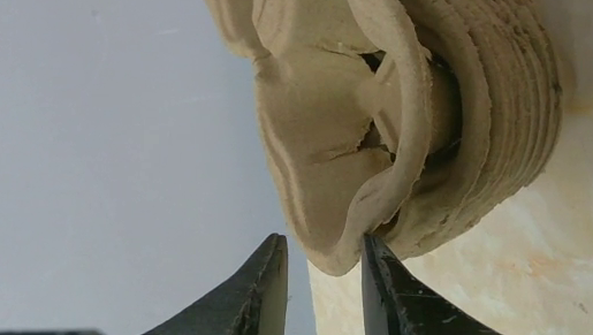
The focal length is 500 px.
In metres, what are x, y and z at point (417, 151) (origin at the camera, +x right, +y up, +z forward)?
(0.032, 0.004, 0.132)

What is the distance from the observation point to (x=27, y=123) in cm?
36.4

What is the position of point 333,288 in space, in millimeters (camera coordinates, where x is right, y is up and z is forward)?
(30, -97, 395)

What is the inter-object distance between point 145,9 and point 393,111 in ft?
0.897

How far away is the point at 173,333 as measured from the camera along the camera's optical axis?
0.077 metres

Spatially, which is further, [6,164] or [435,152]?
[6,164]

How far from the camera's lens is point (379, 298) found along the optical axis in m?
0.097

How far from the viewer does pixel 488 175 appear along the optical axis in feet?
0.508

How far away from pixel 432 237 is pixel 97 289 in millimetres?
322

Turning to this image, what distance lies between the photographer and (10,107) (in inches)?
14.08

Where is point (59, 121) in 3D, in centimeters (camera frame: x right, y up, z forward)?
(-17.3, 3.3, 37.3)

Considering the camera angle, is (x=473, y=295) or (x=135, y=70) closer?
(x=473, y=295)

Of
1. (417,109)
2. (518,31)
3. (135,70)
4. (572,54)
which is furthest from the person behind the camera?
(135,70)

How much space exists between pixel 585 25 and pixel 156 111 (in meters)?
0.316

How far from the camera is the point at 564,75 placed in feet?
0.598

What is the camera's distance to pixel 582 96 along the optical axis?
0.583ft

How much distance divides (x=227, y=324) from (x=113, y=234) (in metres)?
0.352

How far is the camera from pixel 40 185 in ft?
1.227

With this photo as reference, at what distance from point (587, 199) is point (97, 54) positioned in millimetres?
337

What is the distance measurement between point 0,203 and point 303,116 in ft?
0.902

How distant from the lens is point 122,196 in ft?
1.323

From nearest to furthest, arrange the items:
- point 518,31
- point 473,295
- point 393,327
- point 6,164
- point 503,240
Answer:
point 393,327
point 518,31
point 503,240
point 473,295
point 6,164
